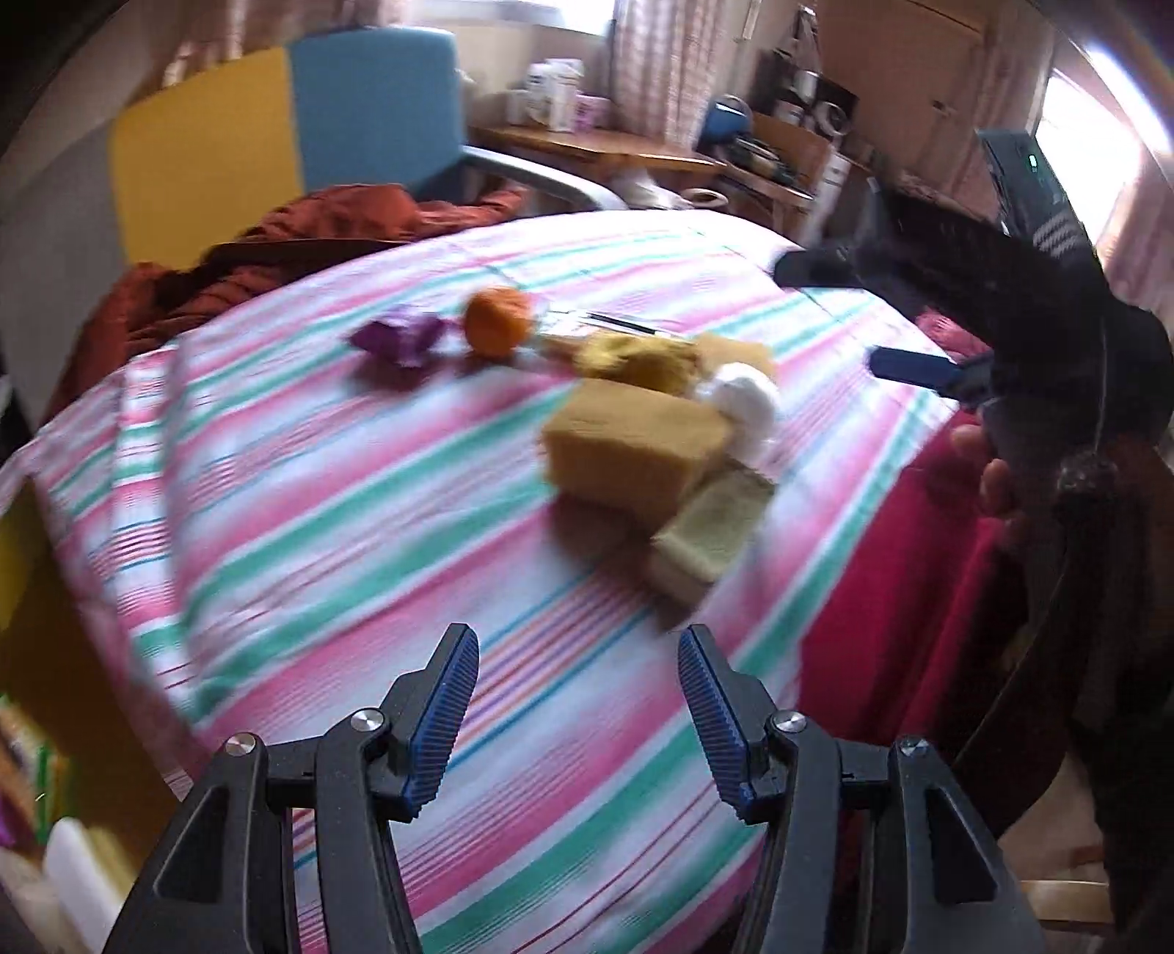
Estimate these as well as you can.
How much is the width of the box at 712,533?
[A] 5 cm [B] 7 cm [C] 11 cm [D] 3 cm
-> [D] 3 cm
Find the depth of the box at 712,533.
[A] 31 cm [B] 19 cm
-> [B] 19 cm
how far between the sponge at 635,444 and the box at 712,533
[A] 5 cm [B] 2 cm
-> [A] 5 cm
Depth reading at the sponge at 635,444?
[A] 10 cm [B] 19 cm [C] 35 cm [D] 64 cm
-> [B] 19 cm
